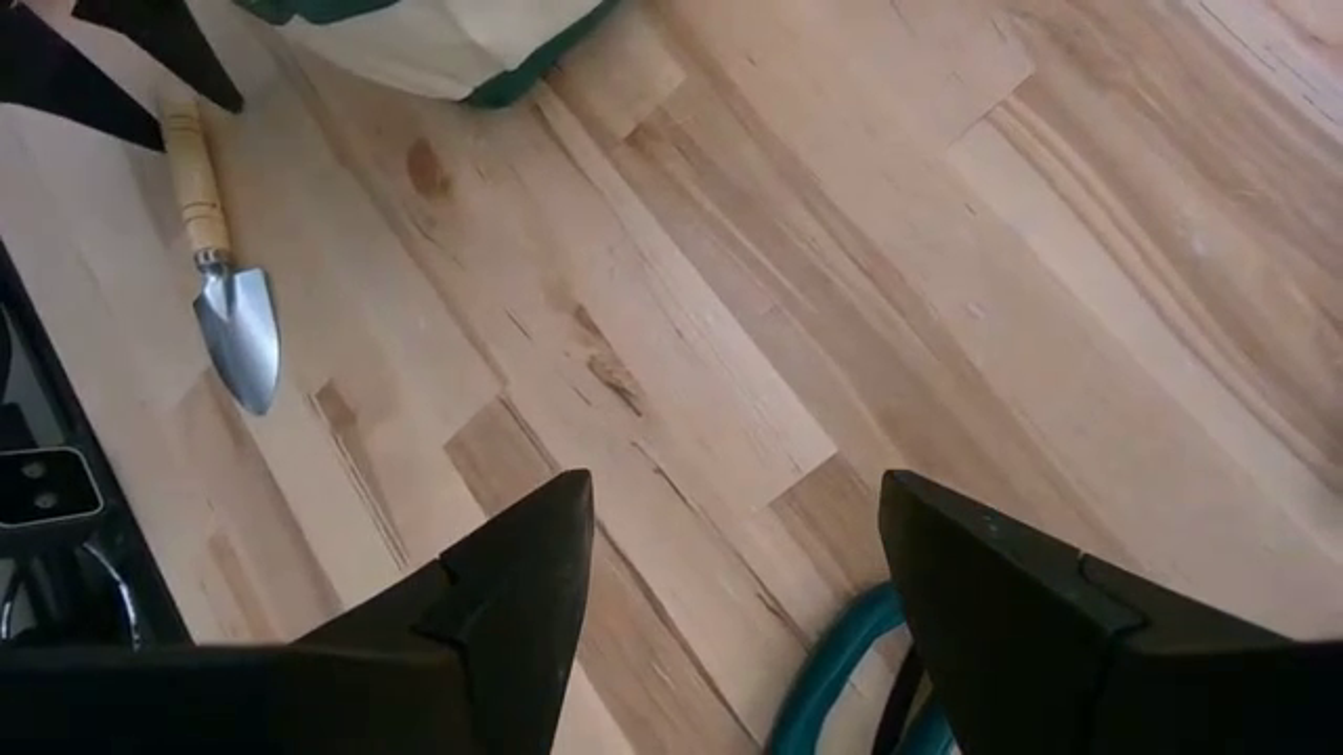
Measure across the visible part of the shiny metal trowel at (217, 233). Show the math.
True size ≈ 16.9 cm
Opposite edges: (188, 100), (257, 414)
Apparent size = √((257 − 188)² + (414 − 100)²) = 321 px
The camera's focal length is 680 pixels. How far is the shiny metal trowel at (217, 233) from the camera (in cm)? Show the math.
Distance from the camera = focal length × true size / apparent size = 680 × 16.9 / 321 = 35.8 cm
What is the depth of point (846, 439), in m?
0.234
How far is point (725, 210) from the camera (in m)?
0.252
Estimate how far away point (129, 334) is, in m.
0.367
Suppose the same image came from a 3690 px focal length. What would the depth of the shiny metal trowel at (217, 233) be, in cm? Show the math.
Distance from the camera = focal length × true size / apparent size = 3690 × 16.9 / 321 = 194.3 cm
